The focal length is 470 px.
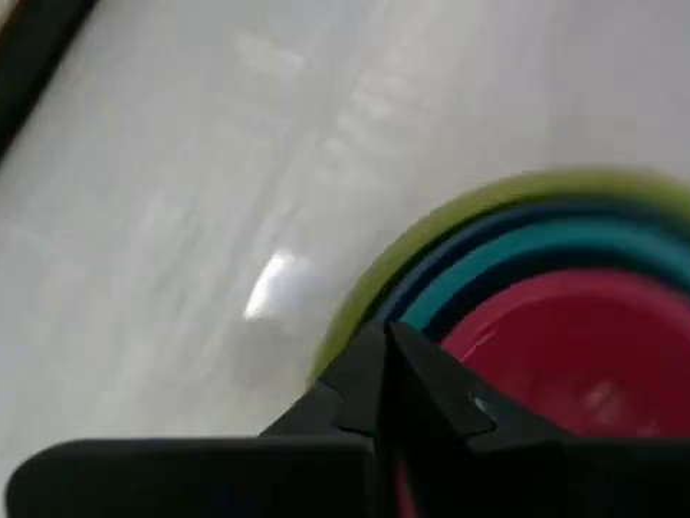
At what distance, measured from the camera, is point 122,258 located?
10.74 inches

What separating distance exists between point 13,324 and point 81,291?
4.0 cm

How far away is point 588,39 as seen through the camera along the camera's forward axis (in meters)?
0.331

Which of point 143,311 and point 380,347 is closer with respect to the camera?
point 380,347

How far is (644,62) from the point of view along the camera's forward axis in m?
0.327

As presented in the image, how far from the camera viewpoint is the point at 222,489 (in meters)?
0.036

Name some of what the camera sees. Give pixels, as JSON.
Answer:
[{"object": "magenta-pink bowl", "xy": [595, 360]}]

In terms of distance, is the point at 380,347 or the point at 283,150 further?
the point at 283,150

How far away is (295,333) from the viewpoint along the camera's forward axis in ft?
0.872

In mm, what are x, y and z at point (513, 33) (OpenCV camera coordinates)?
(120, -159, 330)

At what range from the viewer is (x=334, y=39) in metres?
0.323

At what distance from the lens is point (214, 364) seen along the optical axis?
259 millimetres

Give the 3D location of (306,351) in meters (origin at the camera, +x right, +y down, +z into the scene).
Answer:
(-0.022, 0.052, 0.263)

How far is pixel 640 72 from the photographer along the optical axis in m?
0.325

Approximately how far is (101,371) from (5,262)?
8.8 cm

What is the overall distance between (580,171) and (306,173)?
17.6 cm

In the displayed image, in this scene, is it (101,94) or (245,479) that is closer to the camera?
(245,479)

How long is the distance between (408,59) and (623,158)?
0.515 feet
